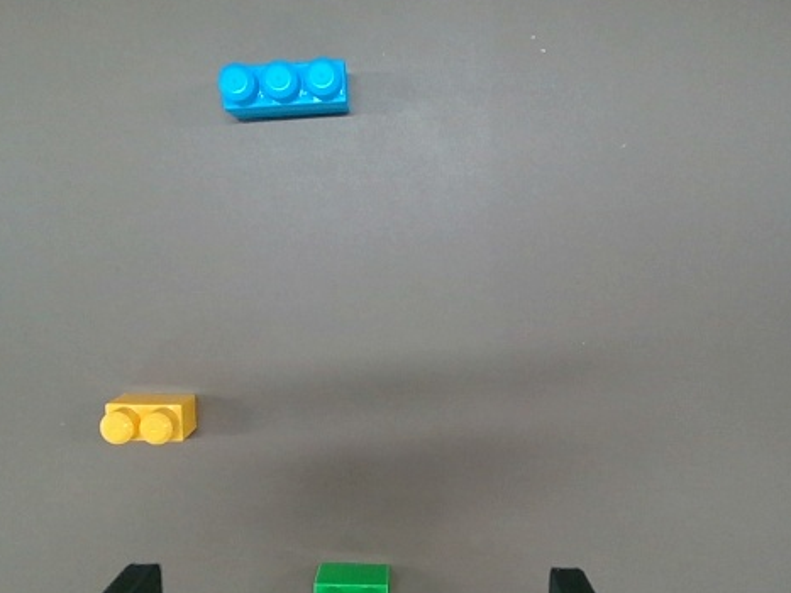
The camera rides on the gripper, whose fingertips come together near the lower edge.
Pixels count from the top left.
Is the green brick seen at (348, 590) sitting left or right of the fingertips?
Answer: Should be left.
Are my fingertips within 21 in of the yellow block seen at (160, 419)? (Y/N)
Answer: Y
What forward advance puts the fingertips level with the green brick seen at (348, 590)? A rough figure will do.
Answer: Around 37 cm to go.
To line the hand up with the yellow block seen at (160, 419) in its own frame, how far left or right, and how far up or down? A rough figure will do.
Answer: The in-plane displacement from the gripper axis to the yellow block seen at (160, 419) amounts to 18 cm left and 4 cm down.
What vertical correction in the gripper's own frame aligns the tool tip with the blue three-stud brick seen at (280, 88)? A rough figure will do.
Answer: The up/down offset of the blue three-stud brick seen at (280, 88) from the tool axis, in the gripper frame, is 22 cm up.
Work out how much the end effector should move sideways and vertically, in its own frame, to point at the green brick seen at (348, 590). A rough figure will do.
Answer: The in-plane displacement from the gripper axis to the green brick seen at (348, 590) amounts to 3 cm left and 19 cm down.
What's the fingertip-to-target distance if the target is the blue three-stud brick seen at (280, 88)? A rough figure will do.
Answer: The fingertips are 41 cm from the blue three-stud brick seen at (280, 88).
